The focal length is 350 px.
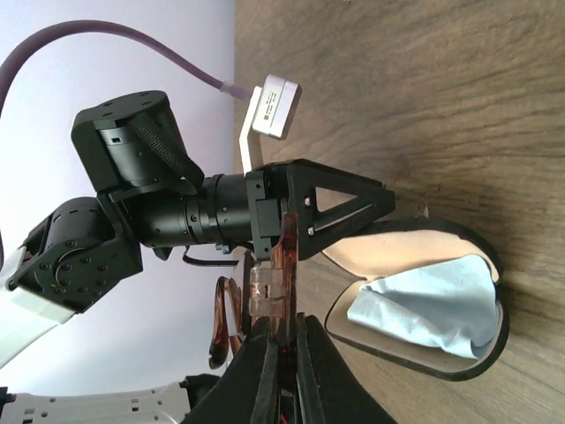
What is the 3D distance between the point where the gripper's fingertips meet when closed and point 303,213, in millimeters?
145

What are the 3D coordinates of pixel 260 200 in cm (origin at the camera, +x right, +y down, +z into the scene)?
(-1.4, -0.8, 23.7)

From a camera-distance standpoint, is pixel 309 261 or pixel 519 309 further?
pixel 309 261

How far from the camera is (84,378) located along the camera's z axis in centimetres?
69.1

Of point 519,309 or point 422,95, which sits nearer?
point 519,309

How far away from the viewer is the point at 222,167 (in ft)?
2.513

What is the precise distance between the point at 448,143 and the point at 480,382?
160mm

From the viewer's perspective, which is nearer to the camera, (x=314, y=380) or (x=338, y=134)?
(x=314, y=380)

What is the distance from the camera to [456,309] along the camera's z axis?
0.678ft

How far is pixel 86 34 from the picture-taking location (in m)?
0.627

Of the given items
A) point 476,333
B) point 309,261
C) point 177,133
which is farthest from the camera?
point 309,261

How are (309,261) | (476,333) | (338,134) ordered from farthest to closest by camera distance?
1. (309,261)
2. (338,134)
3. (476,333)

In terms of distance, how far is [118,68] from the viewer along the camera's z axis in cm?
65.6

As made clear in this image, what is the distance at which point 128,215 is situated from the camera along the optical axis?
268 millimetres

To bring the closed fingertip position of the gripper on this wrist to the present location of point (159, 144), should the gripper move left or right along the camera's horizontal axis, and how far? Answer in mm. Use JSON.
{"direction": "left", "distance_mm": 83}

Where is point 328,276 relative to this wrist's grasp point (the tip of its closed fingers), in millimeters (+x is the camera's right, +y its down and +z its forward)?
(53, 38, 294)

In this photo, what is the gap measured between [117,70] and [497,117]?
0.667 metres

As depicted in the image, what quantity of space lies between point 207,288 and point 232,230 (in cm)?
55.0

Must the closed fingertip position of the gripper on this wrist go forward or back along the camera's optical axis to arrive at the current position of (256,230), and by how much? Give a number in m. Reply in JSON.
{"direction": "forward", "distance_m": 0.145}

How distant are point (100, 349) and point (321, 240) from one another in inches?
25.92

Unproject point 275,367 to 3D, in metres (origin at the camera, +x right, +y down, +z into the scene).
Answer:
(-0.001, 0.032, 0.071)

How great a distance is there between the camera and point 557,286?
181mm

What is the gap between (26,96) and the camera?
0.600m

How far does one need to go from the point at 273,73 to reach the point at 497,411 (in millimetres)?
470

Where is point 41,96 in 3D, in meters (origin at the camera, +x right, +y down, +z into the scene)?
(-0.427, -0.206, 0.609)

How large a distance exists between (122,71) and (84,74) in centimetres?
6.6

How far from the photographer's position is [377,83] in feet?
0.998
